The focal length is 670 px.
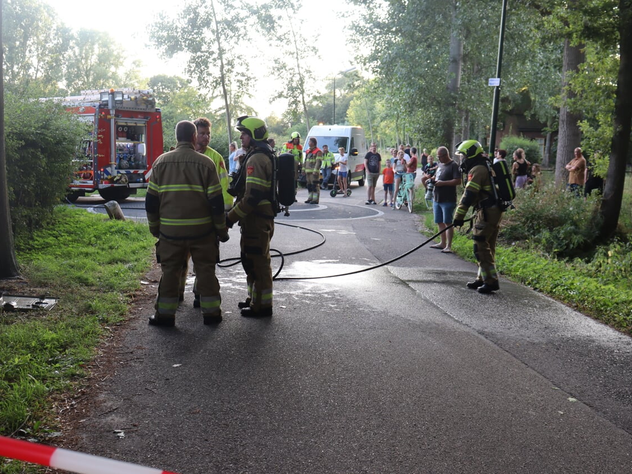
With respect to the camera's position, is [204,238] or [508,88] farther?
[508,88]

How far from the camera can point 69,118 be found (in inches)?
525

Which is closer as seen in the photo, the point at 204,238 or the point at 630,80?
the point at 204,238

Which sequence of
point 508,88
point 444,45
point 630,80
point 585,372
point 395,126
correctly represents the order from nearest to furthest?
point 585,372
point 630,80
point 444,45
point 508,88
point 395,126

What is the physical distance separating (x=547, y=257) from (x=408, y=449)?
8822 millimetres

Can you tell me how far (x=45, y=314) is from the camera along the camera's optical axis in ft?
21.4

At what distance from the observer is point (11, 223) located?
861cm

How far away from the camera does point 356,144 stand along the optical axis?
3086 cm

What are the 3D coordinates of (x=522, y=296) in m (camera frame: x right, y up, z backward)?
(2.72, -0.79, -8.75)

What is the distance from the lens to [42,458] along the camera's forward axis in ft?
6.69

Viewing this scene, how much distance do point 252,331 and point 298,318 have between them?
734mm

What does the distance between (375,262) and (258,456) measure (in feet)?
24.9

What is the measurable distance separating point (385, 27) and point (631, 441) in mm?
26240

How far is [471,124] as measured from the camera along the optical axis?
1281 inches

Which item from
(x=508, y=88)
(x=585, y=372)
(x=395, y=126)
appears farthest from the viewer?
(x=395, y=126)

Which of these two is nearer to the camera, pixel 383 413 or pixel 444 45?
pixel 383 413

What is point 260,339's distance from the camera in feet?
20.0

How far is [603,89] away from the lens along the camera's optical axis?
1338cm

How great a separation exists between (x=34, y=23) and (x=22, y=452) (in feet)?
178

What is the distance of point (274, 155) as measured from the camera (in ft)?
22.5

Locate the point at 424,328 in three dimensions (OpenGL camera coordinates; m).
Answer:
(1.11, -0.93, -6.77)

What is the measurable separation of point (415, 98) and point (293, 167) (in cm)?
2058

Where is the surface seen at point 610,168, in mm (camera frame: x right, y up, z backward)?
(5772, 1339, -12978)
